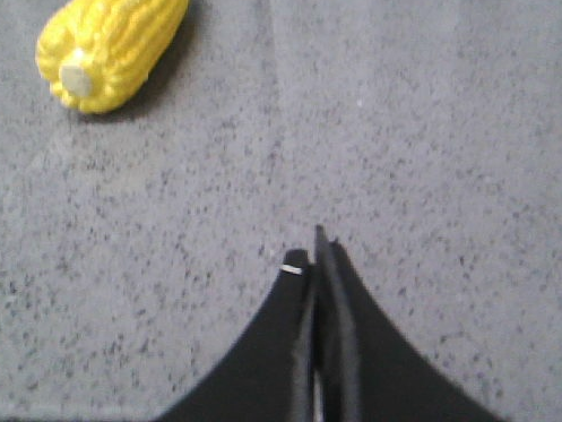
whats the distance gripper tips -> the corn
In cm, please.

18.7

